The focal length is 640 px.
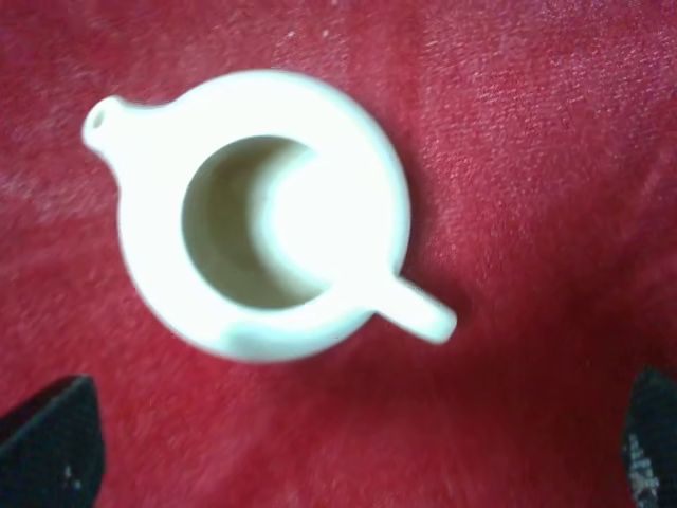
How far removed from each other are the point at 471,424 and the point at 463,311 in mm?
45

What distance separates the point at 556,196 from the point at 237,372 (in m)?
0.137

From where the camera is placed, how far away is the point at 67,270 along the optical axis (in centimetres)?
22.6

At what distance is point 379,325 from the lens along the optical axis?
24.2cm

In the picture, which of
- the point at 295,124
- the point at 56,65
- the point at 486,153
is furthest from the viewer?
the point at 486,153

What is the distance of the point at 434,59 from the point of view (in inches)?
9.24

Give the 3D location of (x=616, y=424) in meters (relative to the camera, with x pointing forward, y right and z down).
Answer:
(0.259, 0.109, 0.067)

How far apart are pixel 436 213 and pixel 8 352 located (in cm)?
16.0

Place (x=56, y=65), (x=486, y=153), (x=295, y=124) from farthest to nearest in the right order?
(x=486, y=153), (x=56, y=65), (x=295, y=124)

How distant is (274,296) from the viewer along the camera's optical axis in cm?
20.4

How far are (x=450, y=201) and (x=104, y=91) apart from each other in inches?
5.06

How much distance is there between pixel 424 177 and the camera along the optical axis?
0.238m

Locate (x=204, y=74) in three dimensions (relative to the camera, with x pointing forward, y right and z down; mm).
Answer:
(226, -49, -64)

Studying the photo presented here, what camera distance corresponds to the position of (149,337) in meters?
0.232

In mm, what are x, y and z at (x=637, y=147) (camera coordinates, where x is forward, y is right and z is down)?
(248, 112, -42)

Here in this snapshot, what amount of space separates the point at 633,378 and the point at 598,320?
0.028 meters

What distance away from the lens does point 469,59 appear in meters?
0.236

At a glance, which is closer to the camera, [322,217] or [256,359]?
[256,359]

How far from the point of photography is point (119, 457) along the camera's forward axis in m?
0.235

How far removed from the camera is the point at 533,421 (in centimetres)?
25.4

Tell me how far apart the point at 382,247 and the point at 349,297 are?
0.057 feet

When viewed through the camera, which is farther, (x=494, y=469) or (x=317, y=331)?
(x=494, y=469)

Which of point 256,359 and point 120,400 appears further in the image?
point 120,400
